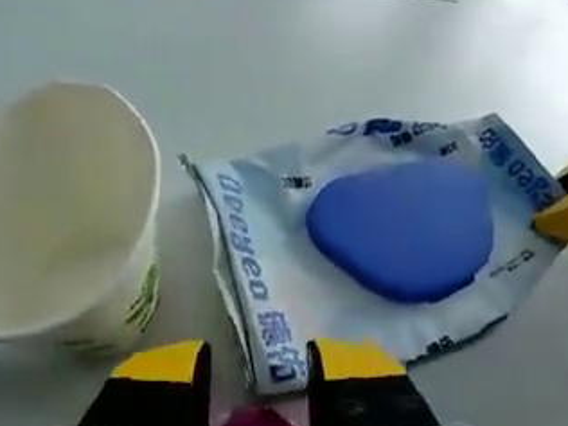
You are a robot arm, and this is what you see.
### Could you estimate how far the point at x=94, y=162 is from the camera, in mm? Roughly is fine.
About 108 millimetres

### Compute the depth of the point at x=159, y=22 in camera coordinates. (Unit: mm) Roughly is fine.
About 251 millimetres

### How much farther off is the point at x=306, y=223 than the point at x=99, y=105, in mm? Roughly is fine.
About 77 millimetres

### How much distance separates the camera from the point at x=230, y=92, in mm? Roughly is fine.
About 221 millimetres

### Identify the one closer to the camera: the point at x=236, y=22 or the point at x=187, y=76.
The point at x=187, y=76

